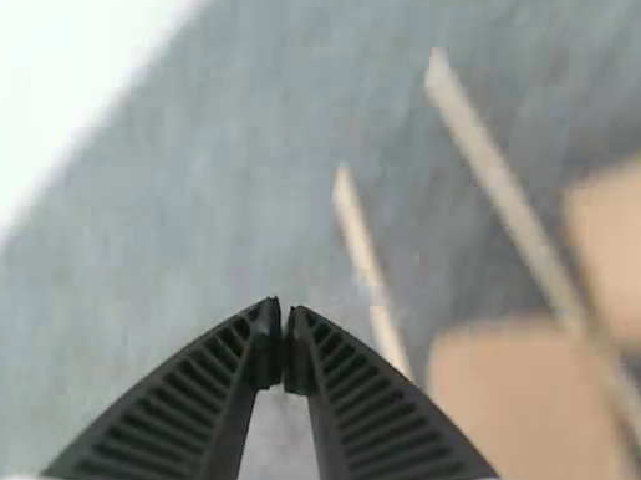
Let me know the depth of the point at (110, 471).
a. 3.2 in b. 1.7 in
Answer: a. 3.2 in
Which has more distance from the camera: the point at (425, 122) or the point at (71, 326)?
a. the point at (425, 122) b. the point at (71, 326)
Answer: b. the point at (71, 326)
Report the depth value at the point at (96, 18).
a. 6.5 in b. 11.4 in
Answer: b. 11.4 in
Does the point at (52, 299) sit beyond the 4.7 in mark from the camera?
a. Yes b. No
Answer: a. Yes
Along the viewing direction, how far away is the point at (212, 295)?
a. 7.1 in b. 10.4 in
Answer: b. 10.4 in
